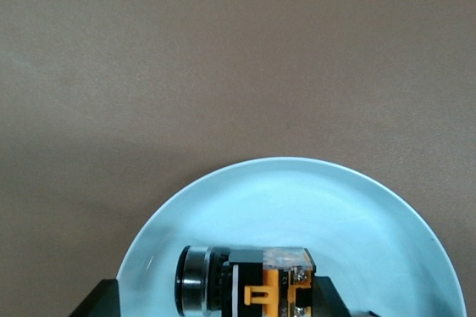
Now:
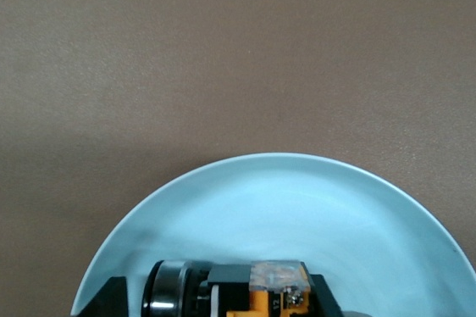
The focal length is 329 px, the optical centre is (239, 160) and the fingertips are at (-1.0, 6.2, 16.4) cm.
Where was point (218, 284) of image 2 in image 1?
[237, 264]
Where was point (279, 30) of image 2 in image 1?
[287, 51]
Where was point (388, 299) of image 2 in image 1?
[377, 280]
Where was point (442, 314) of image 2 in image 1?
[422, 292]
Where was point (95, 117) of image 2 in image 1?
[129, 124]
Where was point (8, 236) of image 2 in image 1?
[55, 225]
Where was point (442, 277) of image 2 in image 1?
[423, 262]
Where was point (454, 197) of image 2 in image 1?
[435, 195]
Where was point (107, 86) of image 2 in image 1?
[140, 97]
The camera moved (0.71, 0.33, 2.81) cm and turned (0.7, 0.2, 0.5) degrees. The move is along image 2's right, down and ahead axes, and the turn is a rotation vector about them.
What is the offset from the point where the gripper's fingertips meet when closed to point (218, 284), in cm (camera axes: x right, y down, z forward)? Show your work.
Match in image 1: (237, 264)
Lens distortion: small
Corrected for the turn = (237, 264) rotated by (-0.7, -0.2, -0.5) degrees = (237, 268)
Disparity in x = 237 − 218 = 19 px
Pixels from centre = 237 − 239 = -2 px
Depth = (focal length × move right − pixels from centre × move ahead) ÷ disparity = (329 × 0.71 − (-2) × 2.81) ÷ 19 = (233.59 − (-5.62)) ÷ 19 = 239.21 ÷ 19 = 12.6 cm
Right of the camera = (x − centre x) × depth ÷ focal length = (218 − 239) × 12.6 ÷ 329 = -0.8 cm
Down from the camera = (y − centre y) × depth ÷ focal length = (284 − 160) × 12.6 ÷ 329 = 4.7 cm
Offset = (right, down, depth) − fingertips = (-0.8, 4.7, 12.6) − (-1.0, 6.2, 16.4) = (0.2, -1.5, -3.8) cm
Is that point where the fingertips would close? maybe
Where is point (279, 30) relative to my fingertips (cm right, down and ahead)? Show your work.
Match in image 1: (287, 51)
Lens distortion: small
Corrected for the turn = (287, 51) rotated by (-0.7, -0.2, -0.5) degrees = (285, 55)
Disparity in y = 55 − 30 = 25 px
Pixels from centre = 55 − 160 = -105 px
Depth = (focal length × move down − pixels from centre × move ahead) ÷ disparity = (329 × 0.33 − (-105) × 2.81) ÷ 25 = (108.57 − (-295.05)) ÷ 25 = 403.62 ÷ 25 = 16.1 cm
Right of the camera = (x − centre x) × depth ÷ focal length = (279 − 239) × 16.1 ÷ 329 = 2.0 cm
Down from the camera = (y − centre y) × depth ÷ focal length = (30 − 160) × 16.1 ÷ 329 = -6.4 cm
Offset = (right, down, depth) − fingertips = (2.0, -6.4, 16.1) − (-1.0, 6.2, 16.4) = (3.0, -12.6, -0.3) cm
Is that point where the fingertips would close? no
